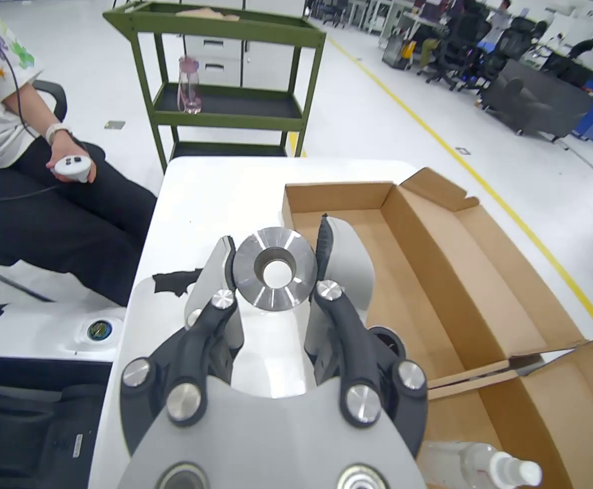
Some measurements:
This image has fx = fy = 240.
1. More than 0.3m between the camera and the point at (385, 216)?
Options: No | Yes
Yes
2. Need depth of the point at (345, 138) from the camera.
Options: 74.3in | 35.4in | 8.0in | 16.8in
74.3in
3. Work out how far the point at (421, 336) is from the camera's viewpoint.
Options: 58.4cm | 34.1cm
34.1cm
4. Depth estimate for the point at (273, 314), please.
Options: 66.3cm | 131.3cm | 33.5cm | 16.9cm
33.5cm
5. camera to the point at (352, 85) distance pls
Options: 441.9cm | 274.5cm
274.5cm
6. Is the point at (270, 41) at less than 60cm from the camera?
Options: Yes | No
No
